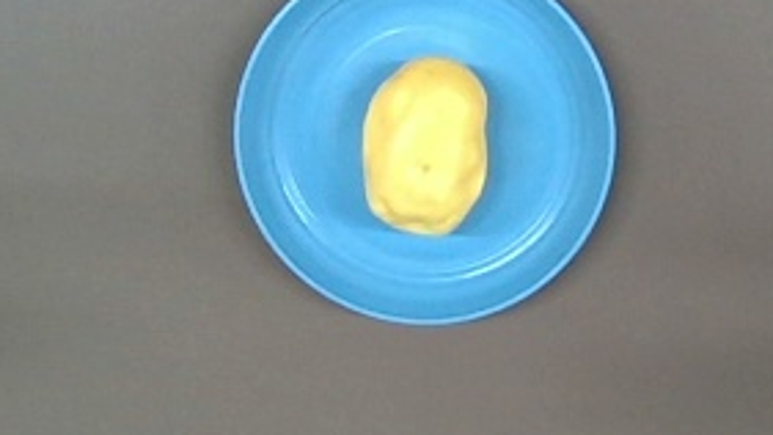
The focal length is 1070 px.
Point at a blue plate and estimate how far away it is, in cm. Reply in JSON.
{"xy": [403, 4], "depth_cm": 55.9}
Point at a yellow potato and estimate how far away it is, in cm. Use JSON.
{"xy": [427, 111], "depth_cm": 52.4}
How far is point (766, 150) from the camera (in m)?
0.582
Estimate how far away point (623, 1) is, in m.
0.569
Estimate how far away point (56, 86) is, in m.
0.577
